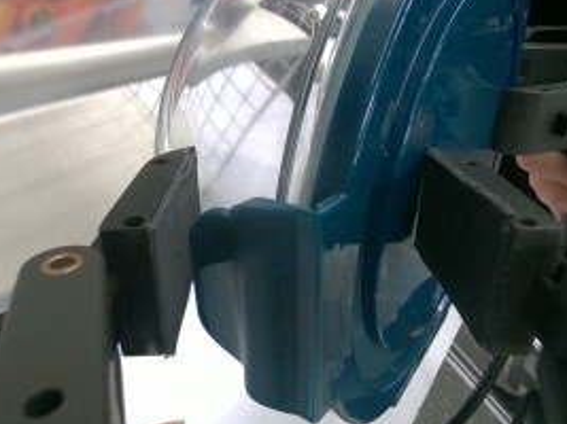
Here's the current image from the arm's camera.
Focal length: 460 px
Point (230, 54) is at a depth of 12.4 cm.
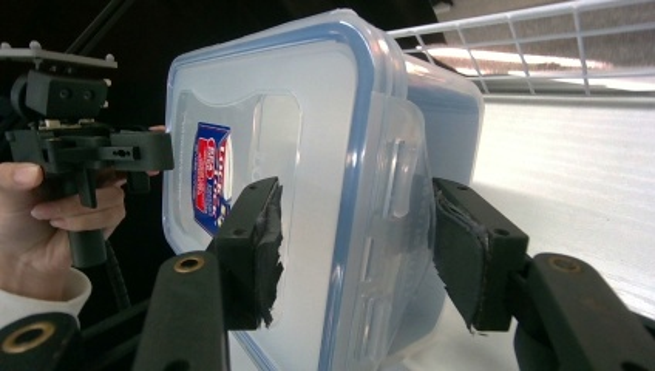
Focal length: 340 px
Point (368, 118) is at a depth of 7.5 cm.
